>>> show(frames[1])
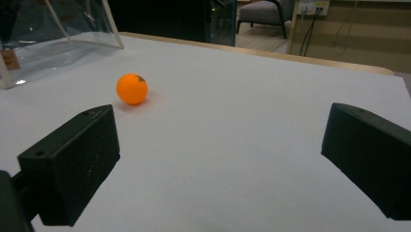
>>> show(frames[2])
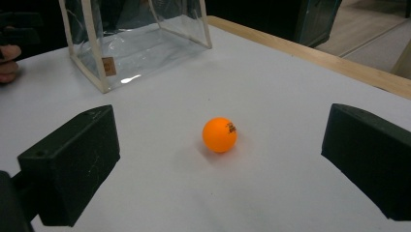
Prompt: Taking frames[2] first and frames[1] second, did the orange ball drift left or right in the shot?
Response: left

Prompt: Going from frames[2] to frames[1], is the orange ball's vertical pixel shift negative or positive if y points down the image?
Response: negative

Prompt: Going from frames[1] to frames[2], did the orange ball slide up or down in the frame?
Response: down

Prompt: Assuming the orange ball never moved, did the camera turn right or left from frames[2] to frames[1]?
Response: right

